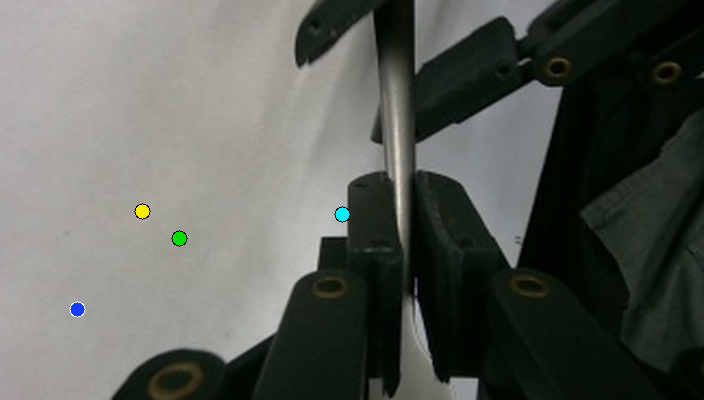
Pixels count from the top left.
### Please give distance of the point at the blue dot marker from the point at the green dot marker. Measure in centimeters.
3.5 cm

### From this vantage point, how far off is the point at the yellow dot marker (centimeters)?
14.8 cm

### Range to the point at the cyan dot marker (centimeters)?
16.2 cm

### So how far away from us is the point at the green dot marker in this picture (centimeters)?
14.9 cm

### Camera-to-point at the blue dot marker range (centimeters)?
14.1 cm

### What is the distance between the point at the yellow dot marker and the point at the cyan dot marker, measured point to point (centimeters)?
6.3 cm

